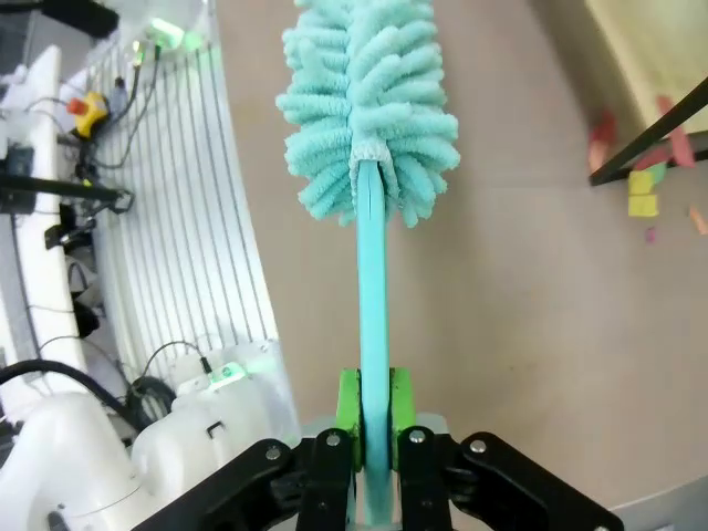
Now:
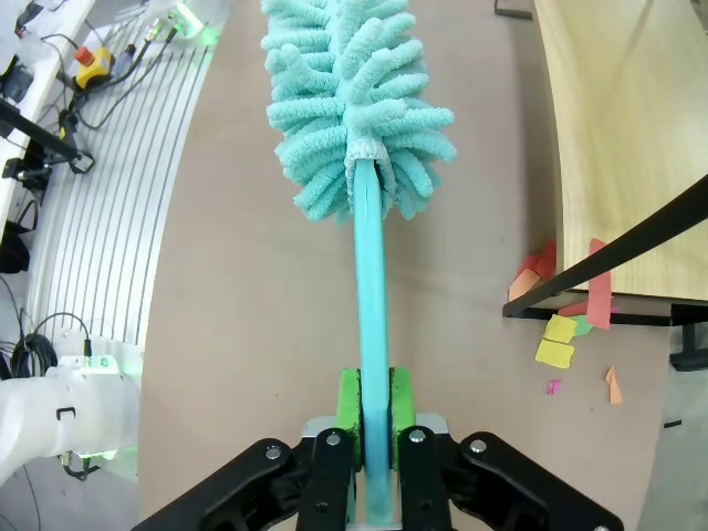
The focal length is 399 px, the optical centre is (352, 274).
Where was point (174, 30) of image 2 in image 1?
[157, 47]
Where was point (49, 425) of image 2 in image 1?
[205, 446]
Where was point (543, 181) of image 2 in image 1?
[578, 59]
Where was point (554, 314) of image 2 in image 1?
[631, 171]
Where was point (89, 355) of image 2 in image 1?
[209, 372]
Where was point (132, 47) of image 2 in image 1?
[119, 79]
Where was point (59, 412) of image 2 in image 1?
[209, 431]
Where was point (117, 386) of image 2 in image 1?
[251, 387]
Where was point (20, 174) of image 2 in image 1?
[64, 238]
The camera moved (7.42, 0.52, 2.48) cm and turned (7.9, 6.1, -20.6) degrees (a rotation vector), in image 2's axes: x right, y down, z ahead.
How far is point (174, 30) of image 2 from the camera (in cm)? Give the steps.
In image 1: (157, 47)
Lens distortion: too large to triangulate
Estimated depth ≈ 64.7 cm
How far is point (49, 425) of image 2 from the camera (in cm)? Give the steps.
In image 1: (205, 446)
Lens distortion: too large to triangulate
Estimated depth ≈ 38.0 cm
